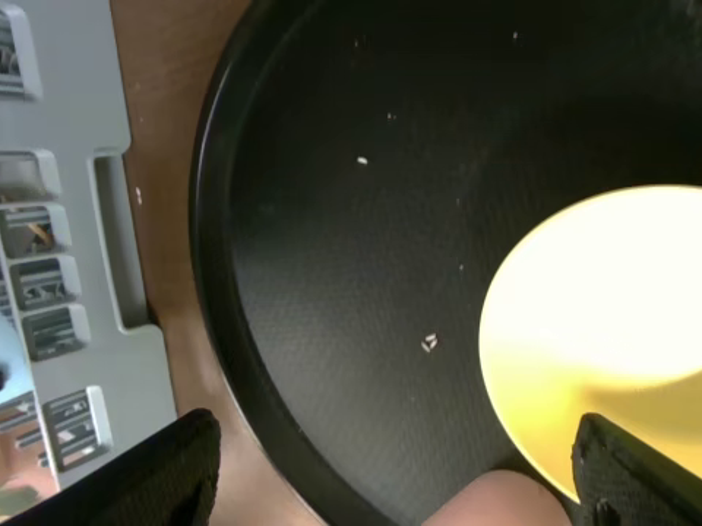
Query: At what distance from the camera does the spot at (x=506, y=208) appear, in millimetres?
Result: 212 mm
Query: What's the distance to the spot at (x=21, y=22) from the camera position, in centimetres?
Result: 35.1 cm
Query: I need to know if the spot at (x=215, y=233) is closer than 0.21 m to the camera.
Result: no
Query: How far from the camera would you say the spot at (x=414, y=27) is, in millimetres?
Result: 223 mm
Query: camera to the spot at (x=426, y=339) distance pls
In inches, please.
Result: 10.1 in
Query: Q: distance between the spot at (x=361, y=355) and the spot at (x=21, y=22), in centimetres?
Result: 33.2 cm
